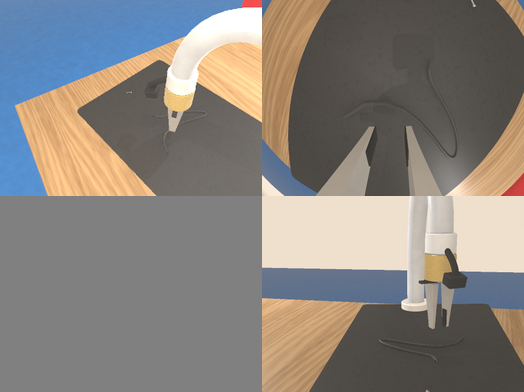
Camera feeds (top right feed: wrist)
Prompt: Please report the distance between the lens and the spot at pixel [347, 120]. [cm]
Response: 16 cm.

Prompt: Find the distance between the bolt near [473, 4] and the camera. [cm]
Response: 11 cm.

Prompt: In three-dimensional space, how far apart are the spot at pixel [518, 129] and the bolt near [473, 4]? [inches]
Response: 12 in.

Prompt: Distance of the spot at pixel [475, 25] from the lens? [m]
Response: 0.13 m.

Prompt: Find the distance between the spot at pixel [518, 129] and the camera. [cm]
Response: 18 cm.

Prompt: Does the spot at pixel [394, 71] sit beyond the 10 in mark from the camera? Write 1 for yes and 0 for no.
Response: 0

